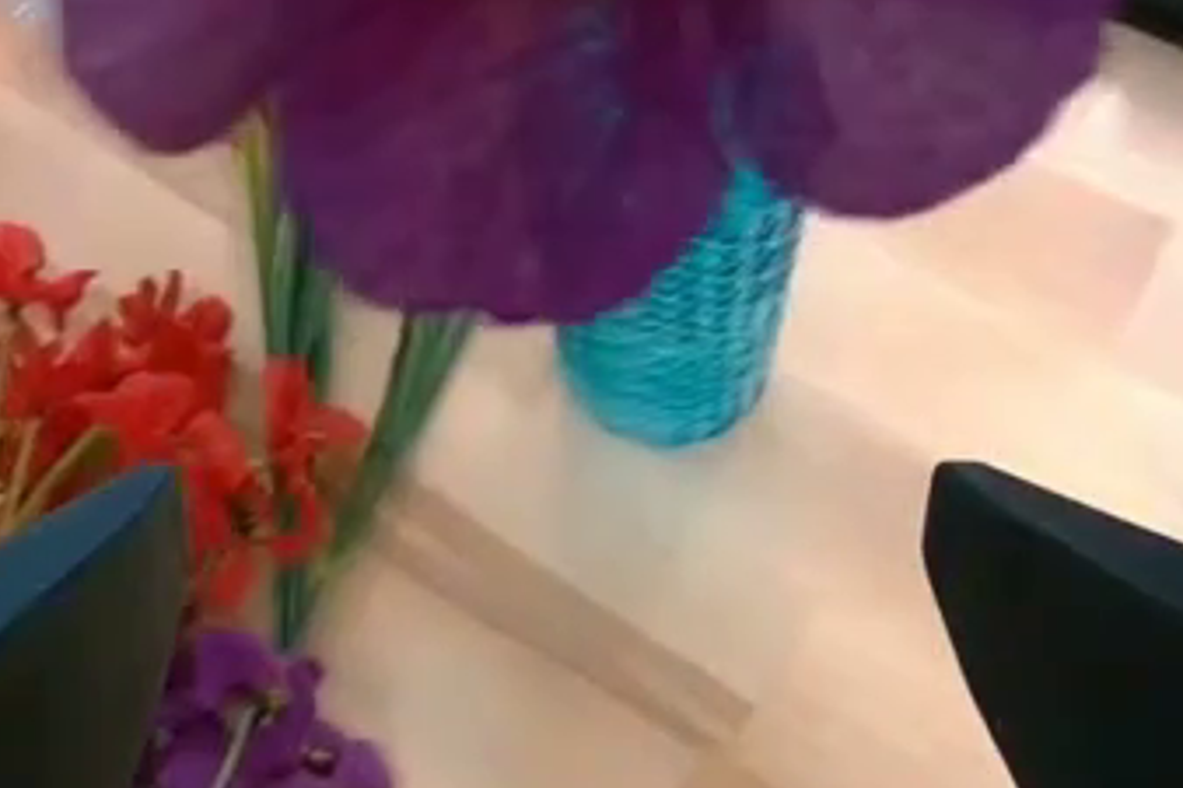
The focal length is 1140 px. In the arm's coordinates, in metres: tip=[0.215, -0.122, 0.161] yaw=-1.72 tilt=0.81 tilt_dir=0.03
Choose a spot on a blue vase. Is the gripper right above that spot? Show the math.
Blue vase: pixel (666, 362)
Going straight down, the gripper lands at: (658, 721)
Offset right in the image ≈ 0.008 m
Offset up in the image ≈ 0.066 m
Image right, in the arm's axes = (cos(yaw), sin(yaw)) = (cos(-1.72), sin(-1.72)) = (-0.149, -0.989)
Image up, in the arm's axes = (-sin(yaw), cos(yaw)) = (0.989, -0.149)
Move = offset right × image right + offset up × image up = 0.008 × (-0.149, -0.989) + 0.066 × (0.989, -0.149) = (0.064, -0.018) m
New position = tip + move = (0.215, -0.122) + (0.064, -0.018) = (0.279, -0.140) m
Distance to move = √(0.064² + (-0.018)²) = 0.066 m
Lined up (within 0.02 m)? 0.066 ≥ 0.02, so no
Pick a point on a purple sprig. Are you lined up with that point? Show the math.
Purple sprig: pixel (253, 772)
Going straight down, the gripper lands at: (658, 721)
Offset right in the image ≈ -0.088 m
Offset up in the image ≈ -0.012 m
Image right, in the arm's axes = (cos(yaw), sin(yaw)) = (cos(-1.72), sin(-1.72)) = (-0.149, -0.989)
Image up, in the arm's axes = (-sin(yaw), cos(yaw)) = (0.989, -0.149)
Move = offset right × image right + offset up × image up = -0.088 × (-0.149, -0.989) + (-0.012) × (0.989, -0.149) = (0.001, 0.089) m
New position = tip + move = (0.215, -0.122) + (0.001, 0.089) = (0.216, -0.033) m
Distance to move = √(0.001² + 0.089²) = 0.089 m
Lined up (within 0.02 m)? 0.089 ≥ 0.02, so no
